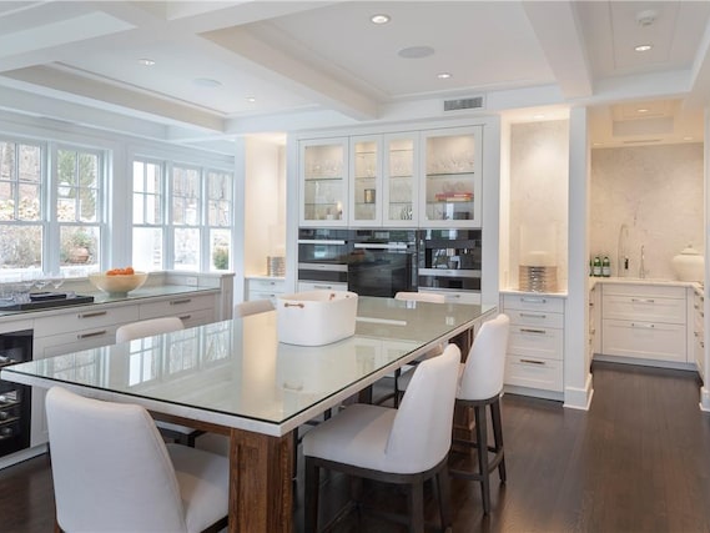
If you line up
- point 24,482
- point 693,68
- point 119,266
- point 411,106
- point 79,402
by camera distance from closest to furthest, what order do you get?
1. point 79,402
2. point 24,482
3. point 693,68
4. point 411,106
5. point 119,266

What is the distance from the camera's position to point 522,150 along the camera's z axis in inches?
194

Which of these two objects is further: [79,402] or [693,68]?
[693,68]

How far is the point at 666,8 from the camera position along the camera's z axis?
9.28 ft

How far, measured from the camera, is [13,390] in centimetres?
309

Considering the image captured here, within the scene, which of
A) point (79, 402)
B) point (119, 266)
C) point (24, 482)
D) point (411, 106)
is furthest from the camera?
point (119, 266)

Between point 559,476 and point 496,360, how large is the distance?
93 cm

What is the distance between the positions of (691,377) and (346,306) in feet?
14.6

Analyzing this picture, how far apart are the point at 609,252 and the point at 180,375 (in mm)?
5783

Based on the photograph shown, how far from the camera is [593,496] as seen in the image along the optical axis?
276cm

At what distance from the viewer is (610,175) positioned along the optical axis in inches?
244

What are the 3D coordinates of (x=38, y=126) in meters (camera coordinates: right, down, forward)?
(-2.89, -1.27, 4.78)

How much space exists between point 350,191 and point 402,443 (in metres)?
3.61

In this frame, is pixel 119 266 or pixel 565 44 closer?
pixel 565 44

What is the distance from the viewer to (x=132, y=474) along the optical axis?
4.55ft

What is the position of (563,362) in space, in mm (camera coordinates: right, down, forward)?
(1752, 807, 4412)

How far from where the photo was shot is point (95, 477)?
1429mm

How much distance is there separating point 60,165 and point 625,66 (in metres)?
5.01

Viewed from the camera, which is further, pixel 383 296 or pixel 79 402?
pixel 383 296

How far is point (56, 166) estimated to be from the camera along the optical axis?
5.03 m

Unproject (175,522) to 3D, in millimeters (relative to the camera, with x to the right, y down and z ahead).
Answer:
(-496, 705, 1446)

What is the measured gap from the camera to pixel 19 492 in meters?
2.74

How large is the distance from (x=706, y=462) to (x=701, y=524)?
2.80 ft
